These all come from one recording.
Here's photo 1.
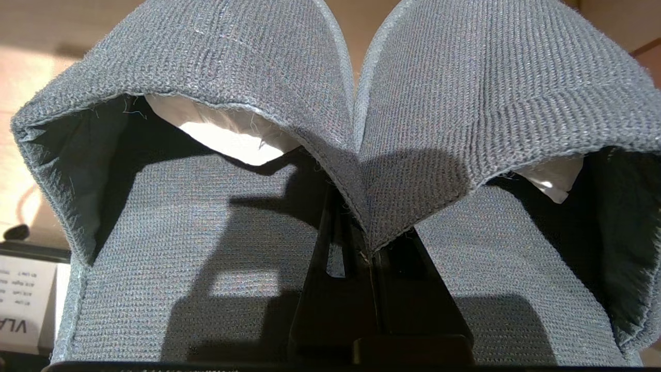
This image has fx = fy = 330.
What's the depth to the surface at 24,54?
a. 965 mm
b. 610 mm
b. 610 mm

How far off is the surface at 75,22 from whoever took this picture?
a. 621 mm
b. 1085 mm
a. 621 mm

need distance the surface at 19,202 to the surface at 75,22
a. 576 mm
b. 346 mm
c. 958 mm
b. 346 mm

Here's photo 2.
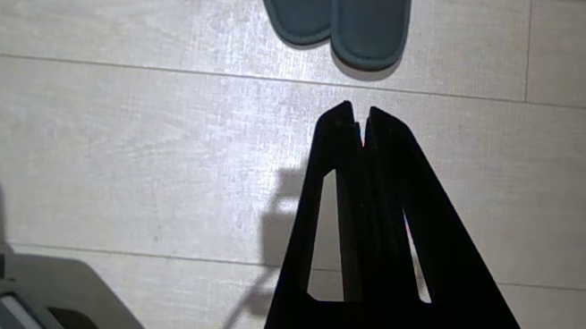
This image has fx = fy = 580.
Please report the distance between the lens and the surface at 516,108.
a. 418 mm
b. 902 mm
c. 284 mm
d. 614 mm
d. 614 mm

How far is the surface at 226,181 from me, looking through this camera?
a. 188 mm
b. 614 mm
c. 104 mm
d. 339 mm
b. 614 mm

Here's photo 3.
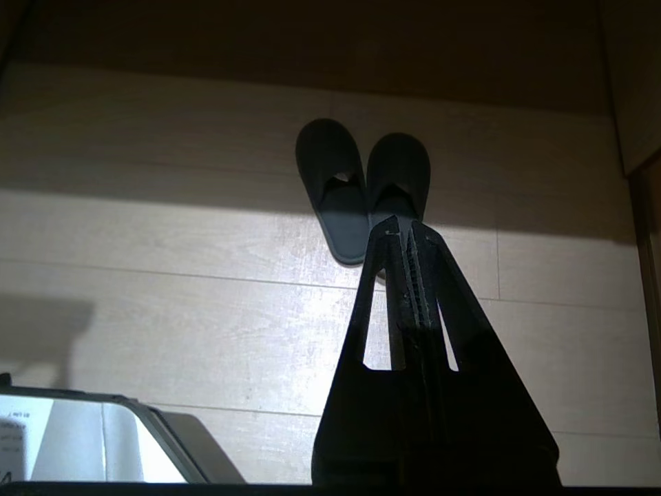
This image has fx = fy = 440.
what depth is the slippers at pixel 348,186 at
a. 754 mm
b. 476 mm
a. 754 mm

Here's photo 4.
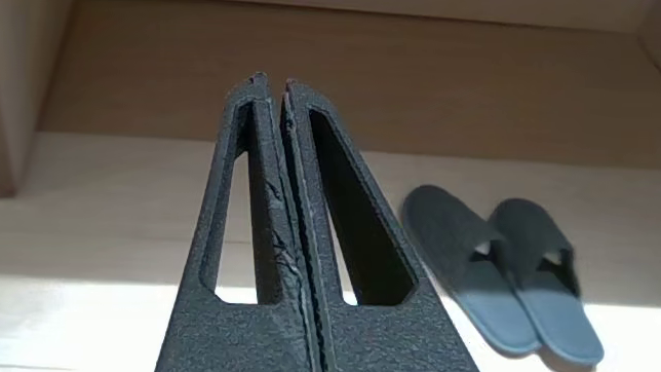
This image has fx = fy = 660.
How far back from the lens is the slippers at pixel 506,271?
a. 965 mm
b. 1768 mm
a. 965 mm

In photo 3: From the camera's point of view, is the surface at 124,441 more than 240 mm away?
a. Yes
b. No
a. Yes

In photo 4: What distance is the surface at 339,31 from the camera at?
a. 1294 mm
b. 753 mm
a. 1294 mm

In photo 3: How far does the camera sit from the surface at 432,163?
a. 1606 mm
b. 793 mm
b. 793 mm

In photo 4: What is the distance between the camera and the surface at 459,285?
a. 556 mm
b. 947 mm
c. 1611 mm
b. 947 mm

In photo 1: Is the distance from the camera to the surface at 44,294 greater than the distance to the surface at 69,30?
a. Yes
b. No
b. No

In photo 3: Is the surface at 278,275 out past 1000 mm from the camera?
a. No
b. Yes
a. No

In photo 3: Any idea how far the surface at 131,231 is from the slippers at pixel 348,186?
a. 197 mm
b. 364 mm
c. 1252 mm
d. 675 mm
b. 364 mm

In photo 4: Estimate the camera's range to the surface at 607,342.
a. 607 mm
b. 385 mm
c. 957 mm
c. 957 mm

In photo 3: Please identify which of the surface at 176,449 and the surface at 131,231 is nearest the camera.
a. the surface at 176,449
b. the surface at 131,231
a. the surface at 176,449

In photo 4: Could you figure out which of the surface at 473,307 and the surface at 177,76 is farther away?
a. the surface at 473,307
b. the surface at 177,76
b. the surface at 177,76

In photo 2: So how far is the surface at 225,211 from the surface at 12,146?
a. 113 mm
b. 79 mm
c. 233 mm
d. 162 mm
c. 233 mm

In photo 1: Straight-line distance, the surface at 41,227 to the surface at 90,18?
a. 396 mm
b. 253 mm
a. 396 mm

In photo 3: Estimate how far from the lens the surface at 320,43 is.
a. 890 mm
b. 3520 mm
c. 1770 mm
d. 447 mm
a. 890 mm

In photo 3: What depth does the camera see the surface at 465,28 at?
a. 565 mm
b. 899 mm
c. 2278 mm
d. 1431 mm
b. 899 mm

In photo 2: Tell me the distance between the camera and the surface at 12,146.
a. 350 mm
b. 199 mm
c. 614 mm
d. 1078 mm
c. 614 mm

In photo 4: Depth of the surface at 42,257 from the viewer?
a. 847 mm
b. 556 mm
a. 847 mm

